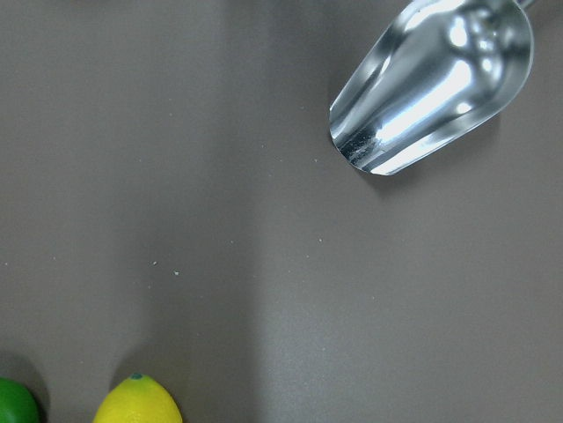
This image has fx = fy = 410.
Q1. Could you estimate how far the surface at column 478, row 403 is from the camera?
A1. 326 millimetres

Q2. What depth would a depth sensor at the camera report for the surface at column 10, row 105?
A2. 334 millimetres

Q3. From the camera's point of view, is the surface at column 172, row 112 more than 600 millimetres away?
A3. No

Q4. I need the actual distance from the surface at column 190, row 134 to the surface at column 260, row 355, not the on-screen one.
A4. 188 millimetres

